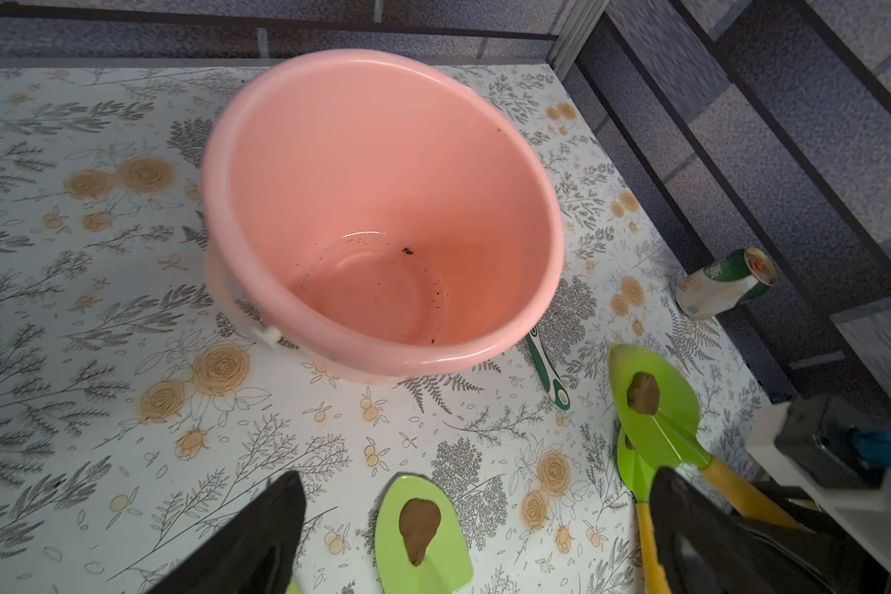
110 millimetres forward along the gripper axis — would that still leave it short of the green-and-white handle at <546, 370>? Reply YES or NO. YES
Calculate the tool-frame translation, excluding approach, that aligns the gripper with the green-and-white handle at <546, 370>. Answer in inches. 3.3 to the right / 6.9 down
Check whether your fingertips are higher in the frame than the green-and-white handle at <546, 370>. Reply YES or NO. NO
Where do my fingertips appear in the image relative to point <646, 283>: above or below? below
